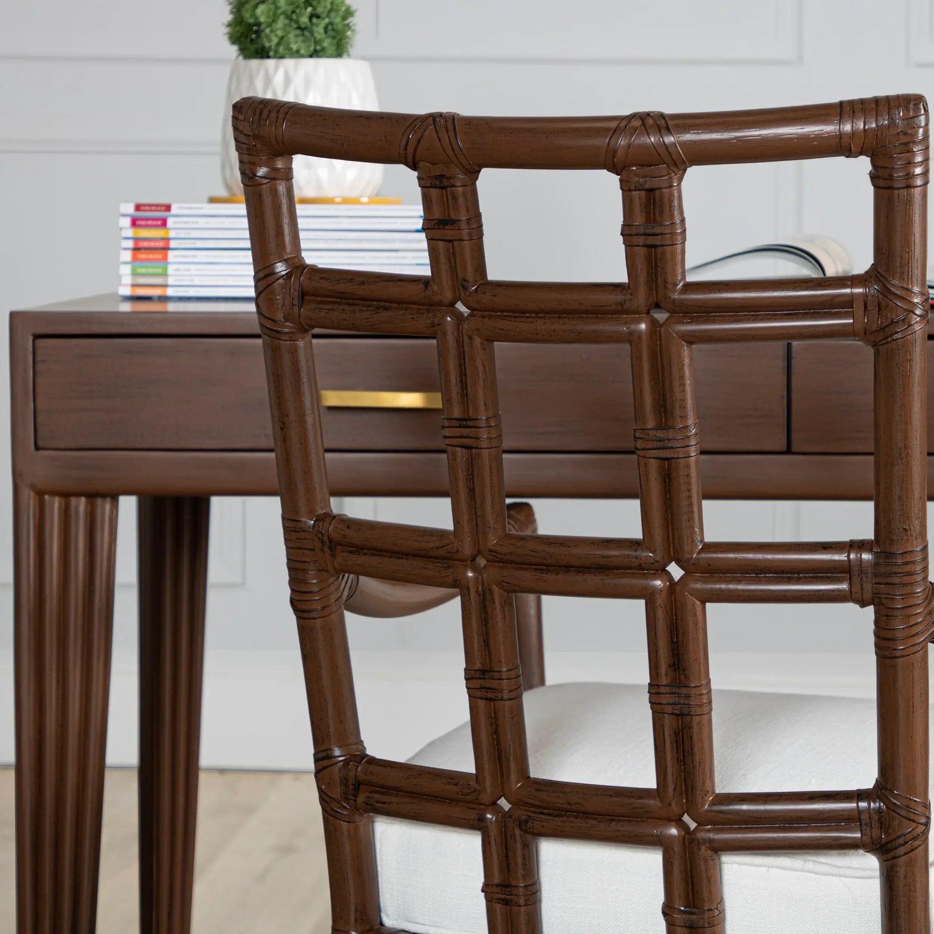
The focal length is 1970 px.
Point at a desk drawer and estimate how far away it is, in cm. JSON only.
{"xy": [236, 393], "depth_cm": 154.4}
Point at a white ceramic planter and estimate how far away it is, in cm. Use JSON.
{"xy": [316, 91], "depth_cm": 178.1}
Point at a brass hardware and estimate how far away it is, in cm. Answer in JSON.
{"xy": [378, 399], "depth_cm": 153.0}
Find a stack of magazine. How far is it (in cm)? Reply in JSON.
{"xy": [225, 245], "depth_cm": 168.9}
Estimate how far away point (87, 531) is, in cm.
157.5
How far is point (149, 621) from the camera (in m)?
1.84
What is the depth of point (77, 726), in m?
1.57
